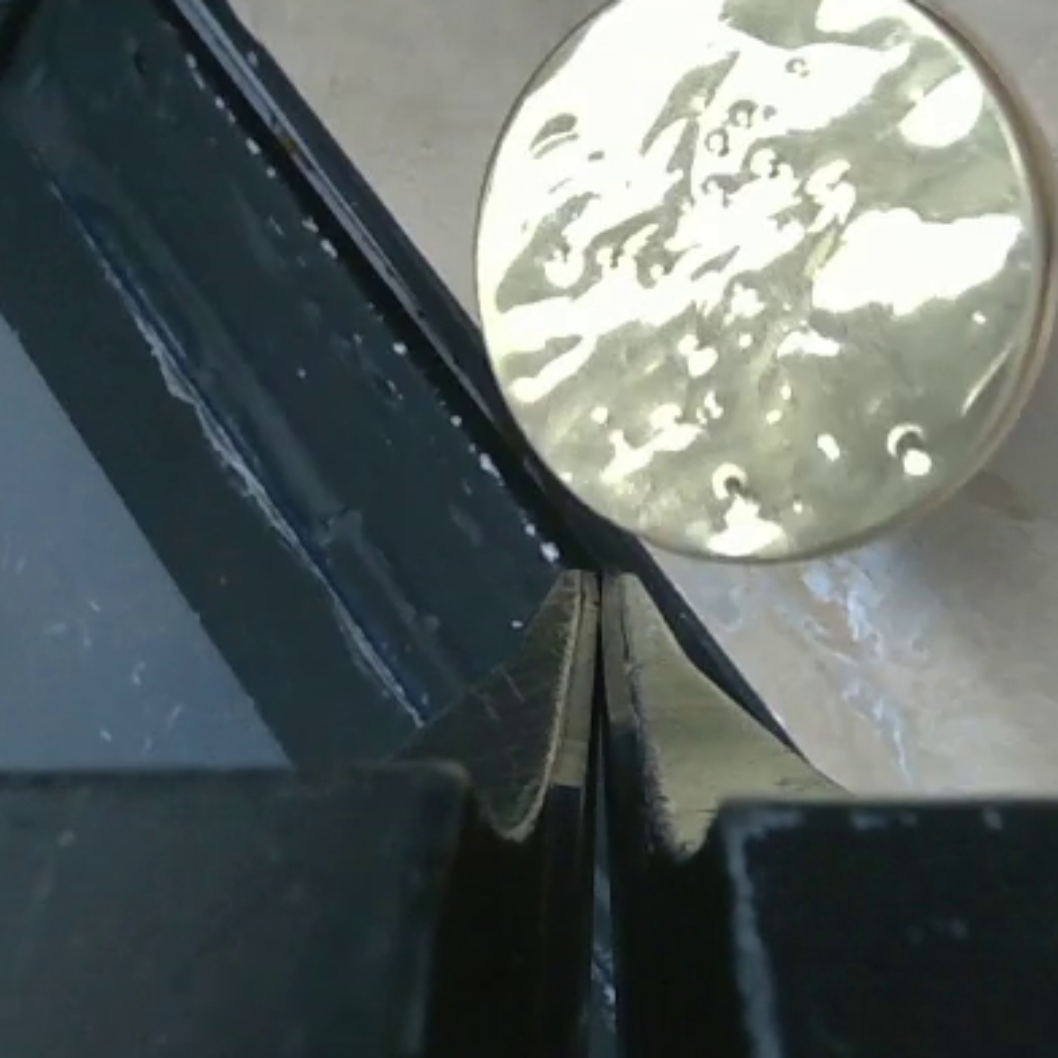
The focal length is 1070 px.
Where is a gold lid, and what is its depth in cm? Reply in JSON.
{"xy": [765, 249], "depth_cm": 14.0}
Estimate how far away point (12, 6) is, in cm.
29.0
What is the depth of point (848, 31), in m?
0.130
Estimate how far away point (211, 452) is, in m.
0.287
